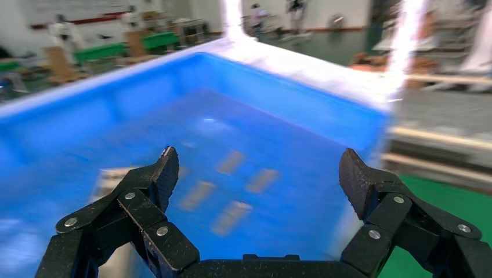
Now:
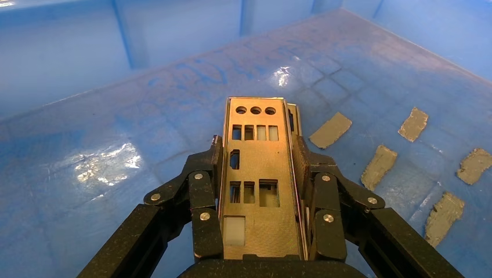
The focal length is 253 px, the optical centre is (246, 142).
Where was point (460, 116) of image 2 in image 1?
[265, 149]
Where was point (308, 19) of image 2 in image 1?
[174, 99]
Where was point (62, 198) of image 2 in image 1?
out of view
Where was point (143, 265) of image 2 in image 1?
on the gripper
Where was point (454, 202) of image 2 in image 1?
[242, 206]
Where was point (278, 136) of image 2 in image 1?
hidden
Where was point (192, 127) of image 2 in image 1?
[69, 197]
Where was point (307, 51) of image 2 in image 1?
[167, 124]
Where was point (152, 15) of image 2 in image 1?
[33, 127]
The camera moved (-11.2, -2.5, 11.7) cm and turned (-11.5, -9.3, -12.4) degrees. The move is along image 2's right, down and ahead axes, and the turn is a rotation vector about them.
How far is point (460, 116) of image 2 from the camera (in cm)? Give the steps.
Same point in image 1: (265, 149)
Lens distortion: small
With the camera's turn undone = (265, 149) rotated by (11.5, 9.3, 12.4) degrees = (311, 106)
Shift in x = 311 - 460 = -149 px
Pixels from centre = 311 - 246 = 65 px
Depth = (focal length × move right - pixels from centre × move ahead) / shift = (253 × (-11.2) - 65 × 11.7) / (-149) = (-2833.6 - 760.5) / (-149) = -3594.1 / (-149) = 24.1 cm
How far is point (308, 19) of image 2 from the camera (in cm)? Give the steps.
Same point in image 1: (174, 99)
Lens distortion: small
With the camera's turn undone = (174, 99) rotated by (11.5, 9.3, 12.4) degrees = (230, 36)
Shift in x = 230 - 308 = -78 px
Pixels from centre = 230 - 246 = -16 px
Depth = (focal length × move right - pixels from centre × move ahead) / shift = (253 × (-11.2) - (-16) × 11.7) / (-78) = (-2833.6 - (-187.2)) / (-78) = -2646.4 / (-78) = 33.9 cm
